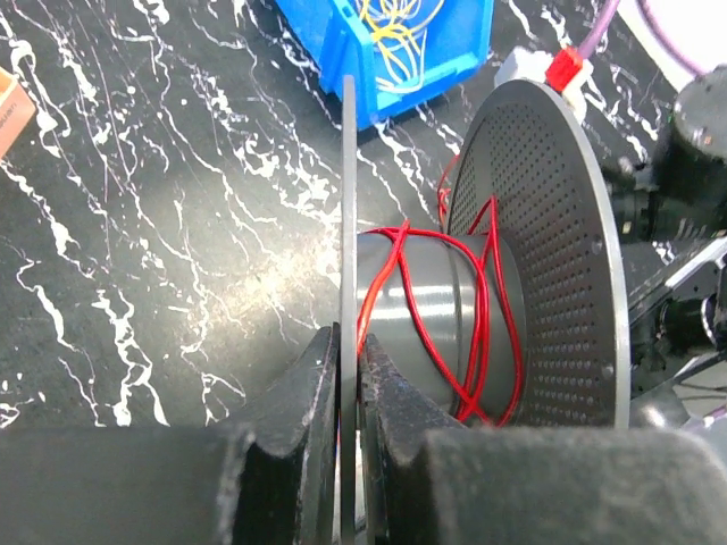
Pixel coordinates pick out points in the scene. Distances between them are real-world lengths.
Input: How far off is the spot at (255,376) from the spot at (588,235)?
Output: ~0.353 m
Input: the depth at the spot at (357,386)?
Output: ~0.111 m
Input: Where along the depth axis is the spot at (588,235), counting from the camera?
Output: ~0.129 m
Input: So how far away from us is the spot at (255,376) in this picture?
Output: ~0.430 m
Input: Is the spot at (636,284) out past 0.2 m from the camera?
Output: Yes
